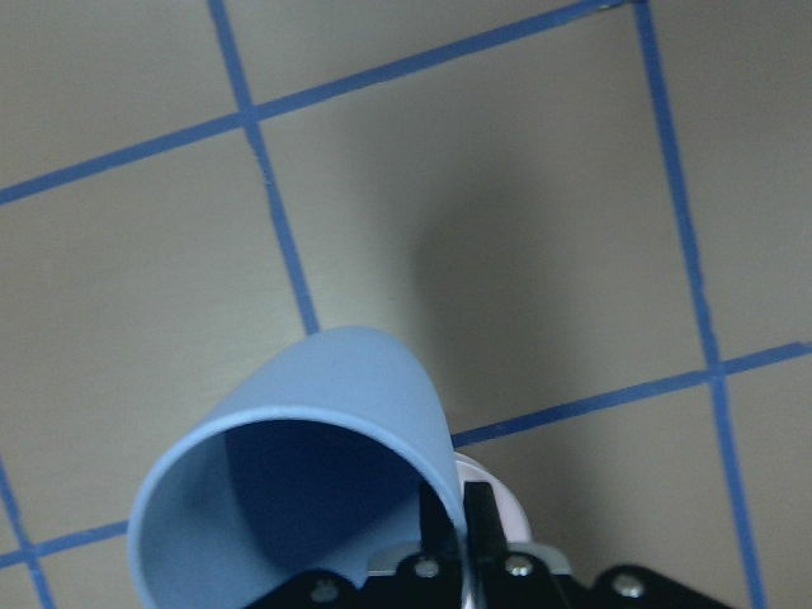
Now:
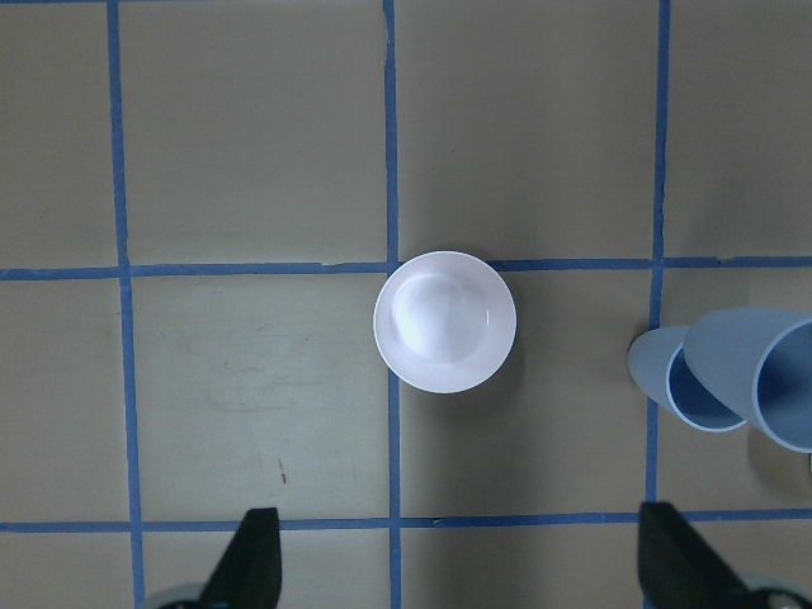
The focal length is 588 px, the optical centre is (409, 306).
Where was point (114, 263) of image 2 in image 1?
[14, 546]
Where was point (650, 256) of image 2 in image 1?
[702, 366]
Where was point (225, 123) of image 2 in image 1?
[87, 344]
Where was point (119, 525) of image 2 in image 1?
out of view
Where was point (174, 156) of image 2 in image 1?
[40, 401]
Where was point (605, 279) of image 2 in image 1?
[646, 412]
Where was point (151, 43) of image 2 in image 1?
out of view
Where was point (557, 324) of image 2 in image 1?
[594, 487]
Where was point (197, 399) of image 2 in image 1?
out of view
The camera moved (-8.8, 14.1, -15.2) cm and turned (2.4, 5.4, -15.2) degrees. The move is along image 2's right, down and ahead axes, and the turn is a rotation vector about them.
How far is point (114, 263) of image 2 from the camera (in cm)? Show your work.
In image 1: (14, 546)
Lens distortion: small
Corrected for the turn = (14, 546) rotated by (-2.4, -5.4, 15.2) degrees = (-138, 464)
Disparity in x = -138 - 114 = -252 px
Pixels from centre = -138 - 409 = -547 px
Depth = (focal length * move right - pixels from centre * move ahead) / disparity = (588 * (-8.8) - (-547) * (-15.2)) / (-252) = (-5174.4 - 8314.4) / (-252) = -13488.8 / (-252) = 53.5 cm
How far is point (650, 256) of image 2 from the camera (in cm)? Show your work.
In image 1: (702, 366)
Lens distortion: small
Corrected for the turn = (702, 366) rotated by (-2.4, -5.4, 15.2) degrees = (610, 453)
Disparity in y = 453 - 256 = 197 px
Pixels from centre = 453 - 306 = 147 px
Depth = (focal length * move down - pixels from centre * move ahead) / disparity = (588 * 14.1 - 147 * (-15.2)) / 197 = (8290.8 - (-2234.4)) / 197 = 10525.2 / 197 = 53.4 cm
